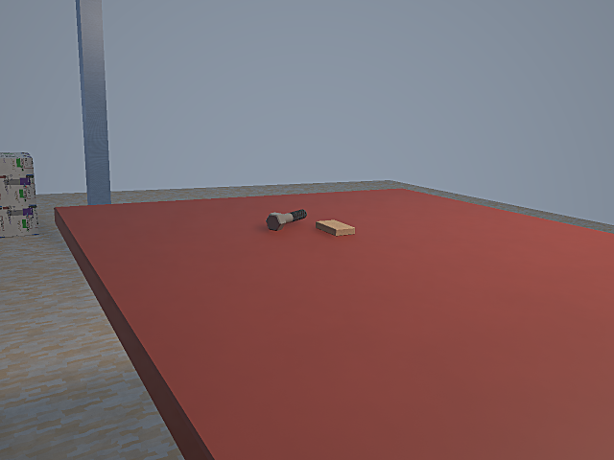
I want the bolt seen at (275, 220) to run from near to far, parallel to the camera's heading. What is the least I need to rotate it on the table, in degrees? 30
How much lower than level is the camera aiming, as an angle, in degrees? 14
